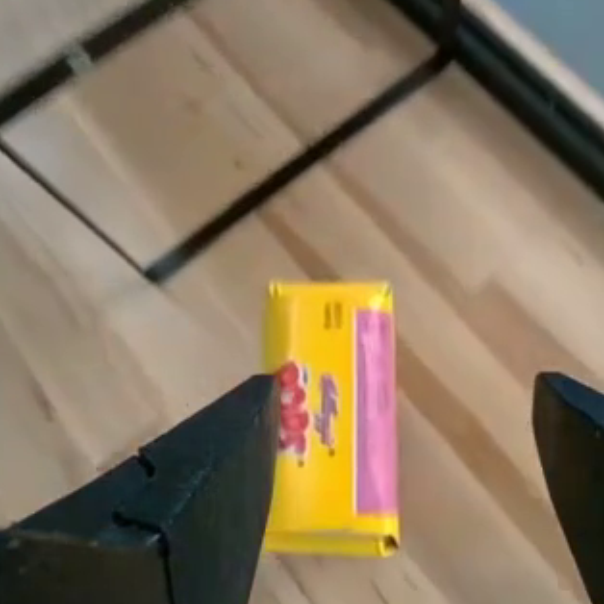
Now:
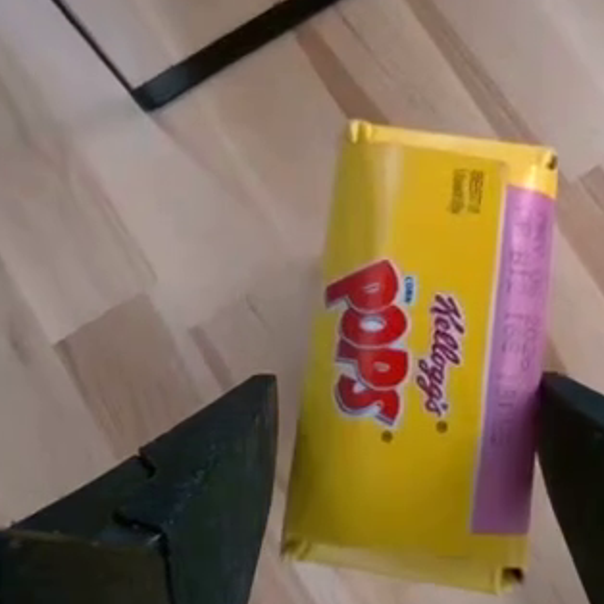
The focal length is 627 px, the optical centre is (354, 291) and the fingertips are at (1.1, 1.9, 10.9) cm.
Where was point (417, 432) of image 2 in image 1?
[317, 458]
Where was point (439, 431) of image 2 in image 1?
[330, 456]
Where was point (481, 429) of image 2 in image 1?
[355, 451]
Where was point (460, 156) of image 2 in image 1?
[329, 296]
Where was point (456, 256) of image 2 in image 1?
[331, 352]
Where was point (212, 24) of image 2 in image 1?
[195, 216]
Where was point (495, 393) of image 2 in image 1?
[363, 428]
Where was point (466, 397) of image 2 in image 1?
[344, 433]
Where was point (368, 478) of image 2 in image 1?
[292, 488]
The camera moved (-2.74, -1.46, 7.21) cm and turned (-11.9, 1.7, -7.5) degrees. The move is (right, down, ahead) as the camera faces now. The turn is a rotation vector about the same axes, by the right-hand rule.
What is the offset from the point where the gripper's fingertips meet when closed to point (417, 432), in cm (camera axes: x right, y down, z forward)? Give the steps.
In image 1: (317, 458)
Lens distortion: small
Corrected for the turn = (317, 458) rotated by (11.9, -1.7, 7.5) degrees = (287, 317)
Disparity in x = 287 - 417 = -130 px
Pixels from centre = 287 - 354 = -67 px
Depth = (focal length * move right - pixels from centre * move ahead) / disparity = (627 * (-2.74) - (-67) * 7.21) / (-130) = (-1717.98 - (-483.07)) / (-130) = -1234.91 / (-130) = 9.5 cm
Right of the camera = (x - centre x) * depth / focal length = (417 - 354) * 9.5 / 627 = 1.0 cm
Down from the camera = (y - centre y) * depth / focal length = (432 - 291) * 9.5 / 627 = 2.1 cm
From the fingertips = (right, down, depth) - fingertips = (1.0, 2.1, 9.5) - (1.1, 1.9, 10.9) = (-0.1, 0.2, -1.4) cm
Is that point where the fingertips would close? yes
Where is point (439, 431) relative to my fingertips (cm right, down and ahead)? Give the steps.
In image 1: (330, 456)
Lens distortion: small
Corrected for the turn = (330, 456) rotated by (11.9, -1.7, 7.5) degrees = (300, 317)
Disparity in x = 300 - 439 = -139 px
Pixels from centre = 300 - 354 = -54 px
Depth = (focal length * move right - pixels from centre * move ahead) / disparity = (627 * (-2.74) - (-54) * 7.21) / (-139) = (-1717.98 - (-389.34)) / (-139) = -1328.64 / (-139) = 9.6 cm
Right of the camera = (x - centre x) * depth / focal length = (439 - 354) * 9.6 / 627 = 1.3 cm
Down from the camera = (y - centre y) * depth / focal length = (431 - 291) * 9.6 / 627 = 2.1 cm
From the fingertips = (right, down, depth) - fingertips = (1.3, 2.1, 9.6) - (1.1, 1.9, 10.9) = (0.2, 0.2, -1.3) cm
Is that point where the fingertips would close? yes
